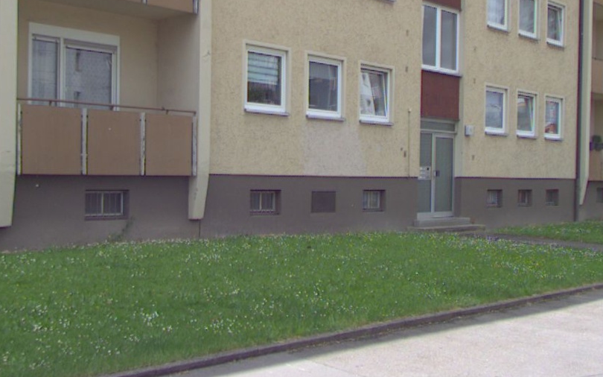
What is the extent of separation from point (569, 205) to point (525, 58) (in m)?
5.02

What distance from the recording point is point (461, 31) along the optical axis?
1975 cm

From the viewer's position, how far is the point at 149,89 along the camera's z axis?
13.5 m

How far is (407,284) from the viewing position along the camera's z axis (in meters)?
8.92

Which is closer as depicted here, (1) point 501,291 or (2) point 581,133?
(1) point 501,291

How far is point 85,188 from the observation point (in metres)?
11.4

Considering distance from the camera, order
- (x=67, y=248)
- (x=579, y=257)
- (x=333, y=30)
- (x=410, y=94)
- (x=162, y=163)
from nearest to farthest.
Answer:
(x=67, y=248)
(x=162, y=163)
(x=579, y=257)
(x=333, y=30)
(x=410, y=94)

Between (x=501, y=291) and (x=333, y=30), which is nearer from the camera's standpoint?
(x=501, y=291)

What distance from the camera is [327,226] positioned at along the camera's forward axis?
15.6 metres

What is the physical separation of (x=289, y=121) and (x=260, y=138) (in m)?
0.91

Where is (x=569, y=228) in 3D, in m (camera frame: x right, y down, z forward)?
(6.46, 0.94, 19.42)

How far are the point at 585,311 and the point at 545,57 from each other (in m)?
15.5

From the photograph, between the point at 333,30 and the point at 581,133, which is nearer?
the point at 333,30

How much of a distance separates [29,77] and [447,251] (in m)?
7.26

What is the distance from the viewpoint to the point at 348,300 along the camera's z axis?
7.69 m

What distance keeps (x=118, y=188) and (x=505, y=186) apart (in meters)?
12.8

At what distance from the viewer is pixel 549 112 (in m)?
23.2

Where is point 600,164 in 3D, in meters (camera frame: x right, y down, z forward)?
(9.45, -0.76, 25.53)

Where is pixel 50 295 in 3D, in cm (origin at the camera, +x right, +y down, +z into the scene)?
(-228, 94, 650)

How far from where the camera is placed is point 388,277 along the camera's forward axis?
9.20 metres

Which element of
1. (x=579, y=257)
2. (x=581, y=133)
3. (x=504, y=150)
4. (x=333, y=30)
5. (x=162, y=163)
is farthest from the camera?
(x=581, y=133)

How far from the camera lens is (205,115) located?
42.2 ft

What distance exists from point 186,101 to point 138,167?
1757mm
